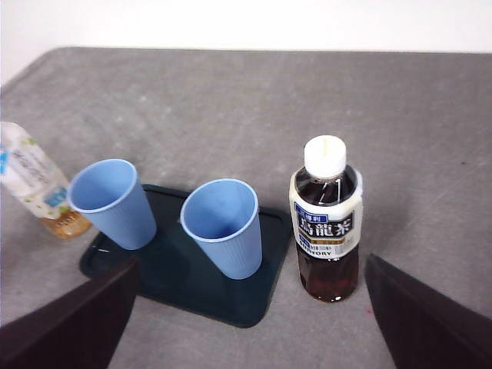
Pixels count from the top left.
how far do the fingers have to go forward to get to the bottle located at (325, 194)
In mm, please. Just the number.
142
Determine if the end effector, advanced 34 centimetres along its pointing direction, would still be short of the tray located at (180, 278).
No
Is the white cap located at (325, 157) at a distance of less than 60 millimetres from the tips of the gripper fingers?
No
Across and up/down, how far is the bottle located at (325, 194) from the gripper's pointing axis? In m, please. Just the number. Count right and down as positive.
[0.056, 0.032]
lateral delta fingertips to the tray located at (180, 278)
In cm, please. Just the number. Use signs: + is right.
-9.0
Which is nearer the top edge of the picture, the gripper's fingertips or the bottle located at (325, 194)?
The bottle located at (325, 194)
